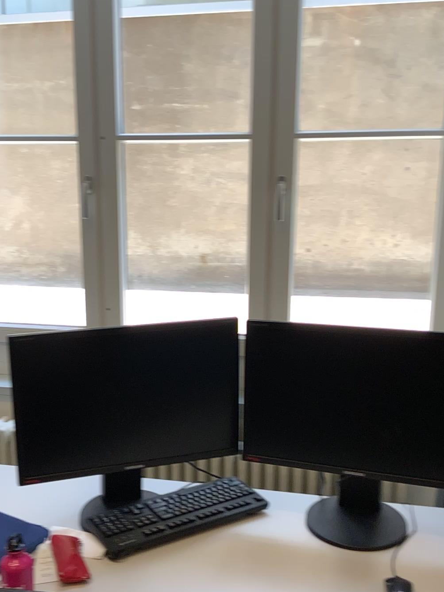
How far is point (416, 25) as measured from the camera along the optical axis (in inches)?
160

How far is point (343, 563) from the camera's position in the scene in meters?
1.60

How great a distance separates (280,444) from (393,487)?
410 millimetres

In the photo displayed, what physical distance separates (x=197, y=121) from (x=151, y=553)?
3.16m

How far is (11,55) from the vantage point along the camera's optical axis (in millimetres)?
4473

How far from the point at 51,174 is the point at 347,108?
2032mm

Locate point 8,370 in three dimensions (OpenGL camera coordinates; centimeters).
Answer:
(-51, -18, -165)

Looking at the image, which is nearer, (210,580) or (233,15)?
(210,580)

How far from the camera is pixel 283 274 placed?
254 cm

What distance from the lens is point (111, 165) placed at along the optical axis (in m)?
2.52

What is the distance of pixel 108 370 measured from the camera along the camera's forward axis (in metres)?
1.66

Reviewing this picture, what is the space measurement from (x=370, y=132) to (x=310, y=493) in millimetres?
1163

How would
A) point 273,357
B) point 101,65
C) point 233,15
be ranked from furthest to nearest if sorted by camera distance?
point 233,15 → point 101,65 → point 273,357

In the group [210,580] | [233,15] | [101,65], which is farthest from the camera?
[233,15]

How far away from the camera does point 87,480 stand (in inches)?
80.6

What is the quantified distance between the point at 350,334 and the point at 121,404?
568 mm

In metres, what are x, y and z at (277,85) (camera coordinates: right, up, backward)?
(0.18, 0.69, -2.38)

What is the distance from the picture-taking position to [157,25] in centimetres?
430

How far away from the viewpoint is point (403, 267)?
429 cm

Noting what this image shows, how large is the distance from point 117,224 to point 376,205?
216 cm

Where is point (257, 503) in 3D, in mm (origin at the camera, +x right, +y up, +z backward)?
(94, -547, -1844)

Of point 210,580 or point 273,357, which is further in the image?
point 273,357

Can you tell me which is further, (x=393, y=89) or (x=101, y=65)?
(x=393, y=89)
